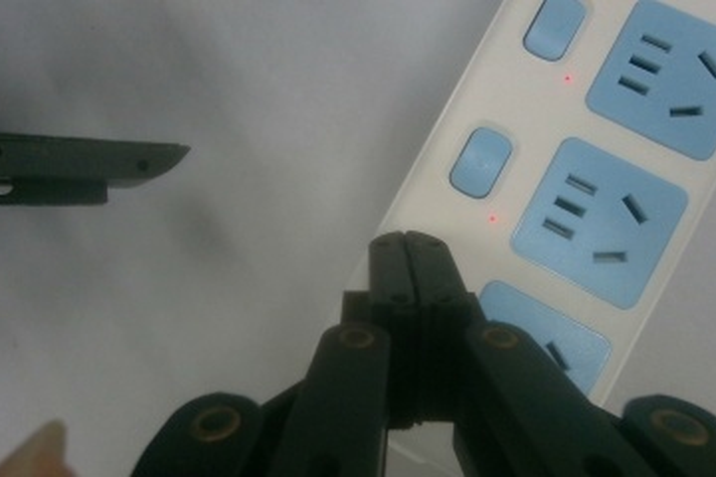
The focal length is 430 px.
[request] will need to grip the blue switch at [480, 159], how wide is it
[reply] about 11 mm
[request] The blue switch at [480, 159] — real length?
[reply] about 18 mm
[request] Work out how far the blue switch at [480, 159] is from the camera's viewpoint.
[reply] about 114 mm
